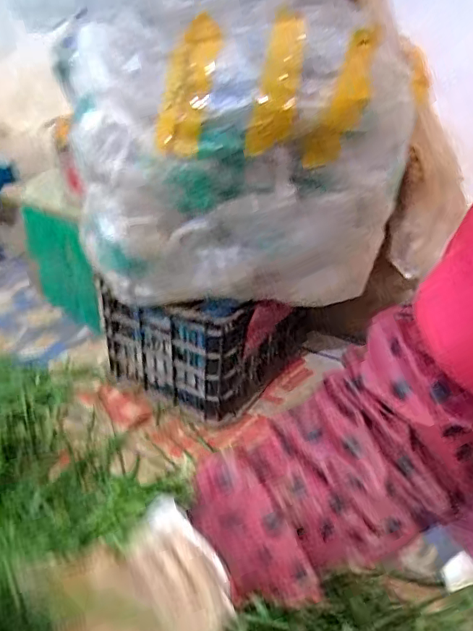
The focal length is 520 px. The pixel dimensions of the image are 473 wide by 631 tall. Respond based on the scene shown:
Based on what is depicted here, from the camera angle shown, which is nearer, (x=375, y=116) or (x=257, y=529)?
(x=257, y=529)

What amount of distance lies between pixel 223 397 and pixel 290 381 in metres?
0.209

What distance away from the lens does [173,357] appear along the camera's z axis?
964 millimetres

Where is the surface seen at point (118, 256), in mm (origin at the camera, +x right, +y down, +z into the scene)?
(-178, -90, 795)

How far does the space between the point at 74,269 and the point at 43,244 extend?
10.1 cm

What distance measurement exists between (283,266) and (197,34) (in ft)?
1.157

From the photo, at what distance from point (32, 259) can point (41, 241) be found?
0.250 ft

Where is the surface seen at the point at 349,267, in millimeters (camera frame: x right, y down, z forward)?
(195, -82, 897)

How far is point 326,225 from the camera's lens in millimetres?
809

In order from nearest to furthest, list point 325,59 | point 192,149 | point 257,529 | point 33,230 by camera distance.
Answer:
point 257,529 < point 325,59 < point 192,149 < point 33,230

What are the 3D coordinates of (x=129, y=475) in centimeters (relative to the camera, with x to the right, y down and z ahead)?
(-18.1, 27.1, 88.5)

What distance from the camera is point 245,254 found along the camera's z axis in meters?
0.786

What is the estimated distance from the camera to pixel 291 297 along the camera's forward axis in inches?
35.31

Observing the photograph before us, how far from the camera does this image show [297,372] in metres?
1.127

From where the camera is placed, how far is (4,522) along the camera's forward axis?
755 millimetres

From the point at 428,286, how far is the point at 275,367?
2.880 feet

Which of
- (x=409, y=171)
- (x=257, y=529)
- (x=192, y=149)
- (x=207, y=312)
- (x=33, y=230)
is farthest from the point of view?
(x=33, y=230)

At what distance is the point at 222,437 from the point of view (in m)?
0.957

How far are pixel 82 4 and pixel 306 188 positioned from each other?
39.7 cm

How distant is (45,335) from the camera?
1.188 metres

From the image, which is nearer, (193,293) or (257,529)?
(257,529)

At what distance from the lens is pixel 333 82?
24.70 inches

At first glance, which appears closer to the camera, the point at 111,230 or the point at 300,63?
the point at 300,63
